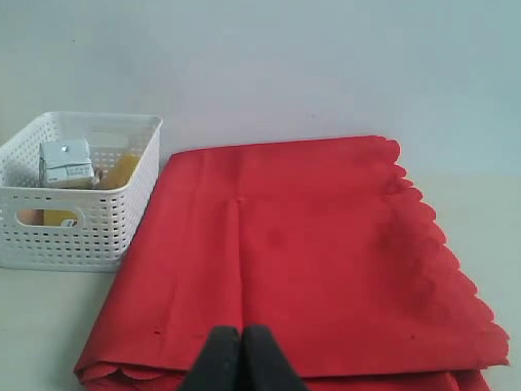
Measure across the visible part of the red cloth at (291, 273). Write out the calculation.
Real span: about 31.1 cm
Edges: (127, 254), (474, 296)
Apparent span = sqrt((474 - 127)^2 + (296 - 254)^2) = 350 px
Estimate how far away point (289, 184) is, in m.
0.619
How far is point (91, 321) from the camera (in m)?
0.418
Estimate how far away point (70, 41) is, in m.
0.616
